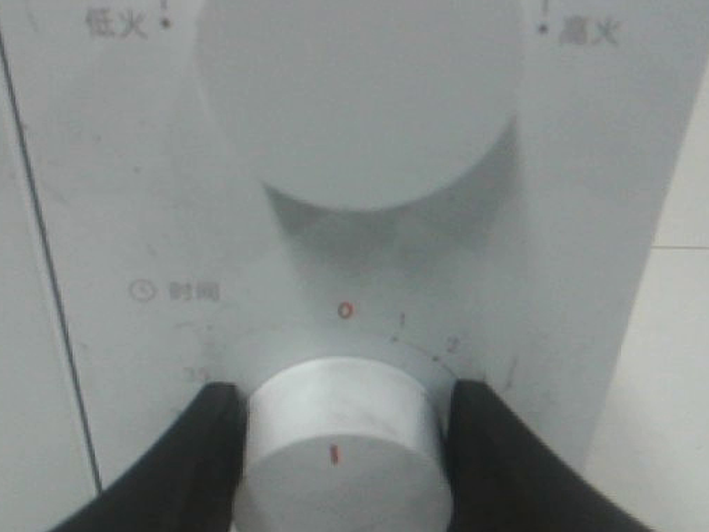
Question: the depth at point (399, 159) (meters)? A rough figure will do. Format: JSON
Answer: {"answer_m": 0.08}

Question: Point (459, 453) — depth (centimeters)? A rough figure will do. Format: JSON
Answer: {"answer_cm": 11}

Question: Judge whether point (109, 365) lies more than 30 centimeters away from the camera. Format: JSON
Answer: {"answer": false}

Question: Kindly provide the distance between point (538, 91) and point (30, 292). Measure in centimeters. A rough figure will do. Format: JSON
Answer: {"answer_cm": 8}

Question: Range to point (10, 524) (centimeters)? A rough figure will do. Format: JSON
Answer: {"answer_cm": 14}

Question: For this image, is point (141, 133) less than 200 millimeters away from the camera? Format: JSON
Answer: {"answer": true}

